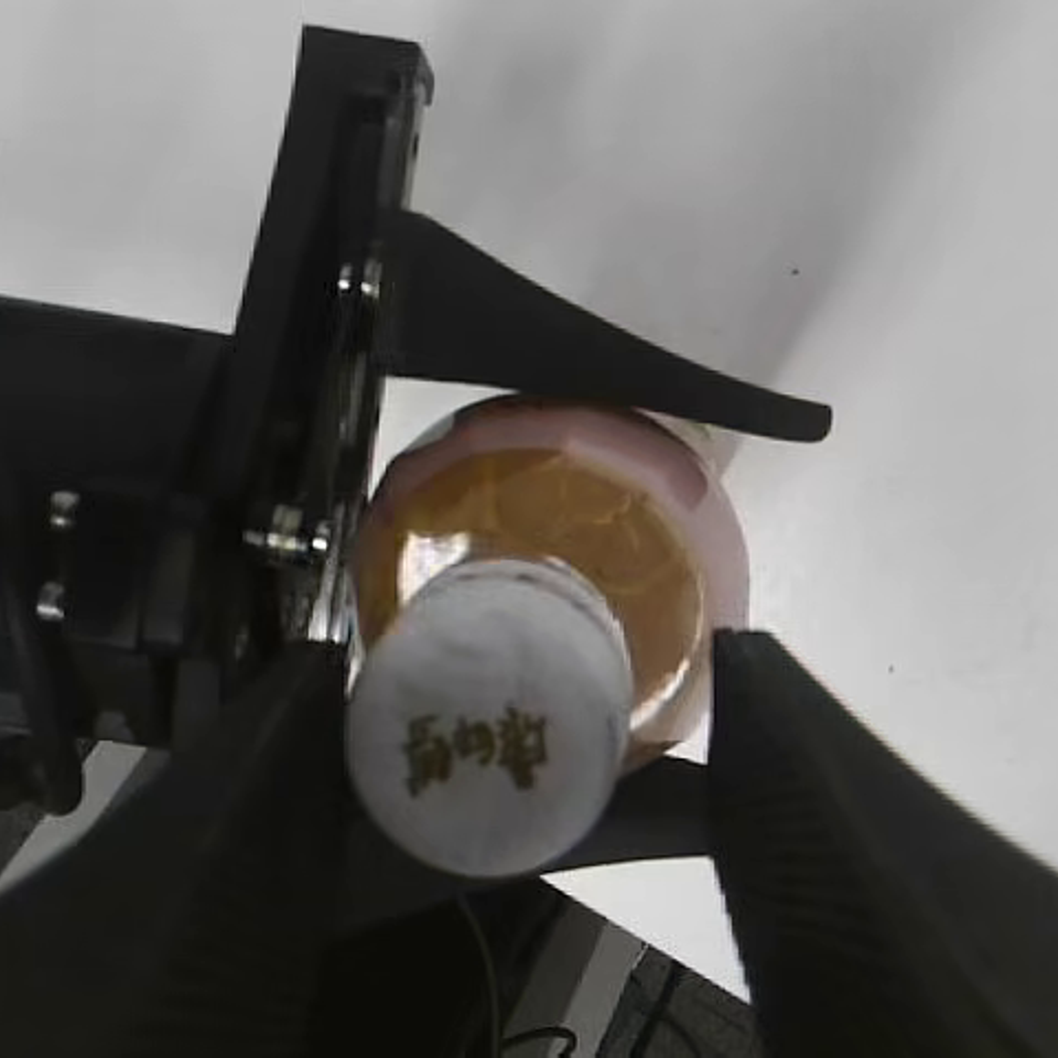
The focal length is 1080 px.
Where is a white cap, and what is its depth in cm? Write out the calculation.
Position in the image: (494, 695)
Edge pixels: (469, 876), (508, 561)
Apparent size = √((508 − 469)² + (876 − 561)²) = 317 px
True size ≈ 3.3 cm
Depth = focal length × true size / apparent size = 1080 × 3.3 / 317 = 11.2 cm
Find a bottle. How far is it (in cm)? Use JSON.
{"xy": [499, 748], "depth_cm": 10.8}
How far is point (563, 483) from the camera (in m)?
0.15
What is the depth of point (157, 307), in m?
0.34
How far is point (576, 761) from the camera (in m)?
0.11
